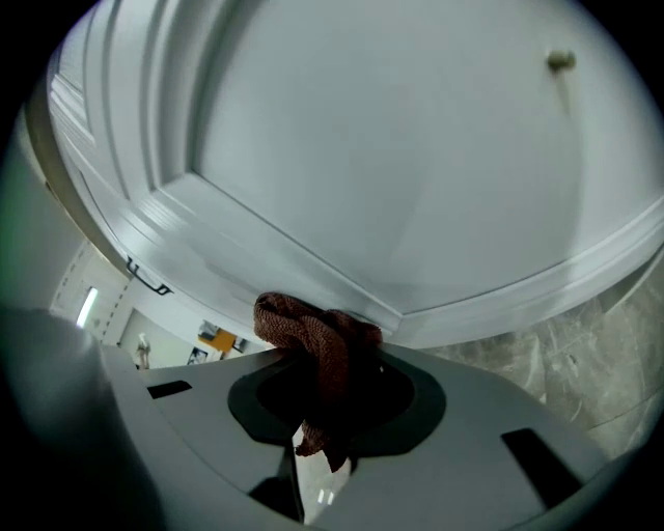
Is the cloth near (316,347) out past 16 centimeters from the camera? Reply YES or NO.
NO
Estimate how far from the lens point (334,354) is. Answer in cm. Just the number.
8.2
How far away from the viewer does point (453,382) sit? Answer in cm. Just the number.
5.0
